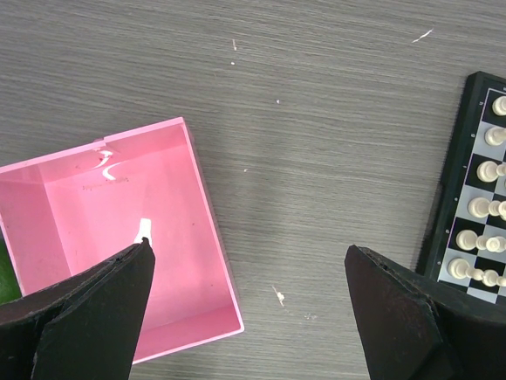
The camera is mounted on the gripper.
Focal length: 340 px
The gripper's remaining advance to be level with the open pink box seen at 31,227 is 3.4 inches.
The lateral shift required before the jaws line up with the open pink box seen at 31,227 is 7.1 inches to the left.
